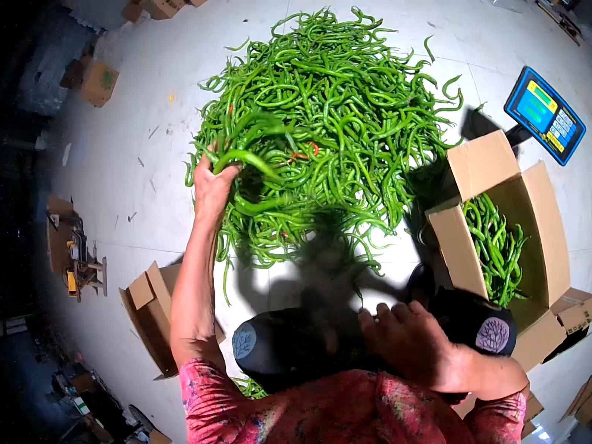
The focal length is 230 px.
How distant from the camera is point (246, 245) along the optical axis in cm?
72.4

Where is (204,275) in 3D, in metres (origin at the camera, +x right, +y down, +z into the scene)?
(-0.152, 0.085, 0.346)

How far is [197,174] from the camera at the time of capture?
0.351 metres

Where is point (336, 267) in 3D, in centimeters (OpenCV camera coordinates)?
(12.2, 14.0, 68.0)

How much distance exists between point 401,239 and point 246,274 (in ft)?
1.784

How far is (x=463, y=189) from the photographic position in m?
0.322

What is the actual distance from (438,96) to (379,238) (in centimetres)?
58.9

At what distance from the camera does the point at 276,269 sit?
2.517 ft

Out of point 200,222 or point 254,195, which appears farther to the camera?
point 254,195

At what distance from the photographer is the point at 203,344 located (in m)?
0.306

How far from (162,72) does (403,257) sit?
1.510 m

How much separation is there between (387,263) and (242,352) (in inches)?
20.65

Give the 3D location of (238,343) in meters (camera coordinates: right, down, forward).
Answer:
(-0.097, 0.192, 0.321)

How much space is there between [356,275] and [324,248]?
0.133m

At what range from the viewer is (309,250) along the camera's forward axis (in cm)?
69.6

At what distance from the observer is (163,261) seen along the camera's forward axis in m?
0.940

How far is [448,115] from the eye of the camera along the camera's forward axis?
24.35 inches

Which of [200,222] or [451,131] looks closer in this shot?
[200,222]

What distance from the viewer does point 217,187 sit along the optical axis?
344 millimetres

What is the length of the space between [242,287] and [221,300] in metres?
0.108
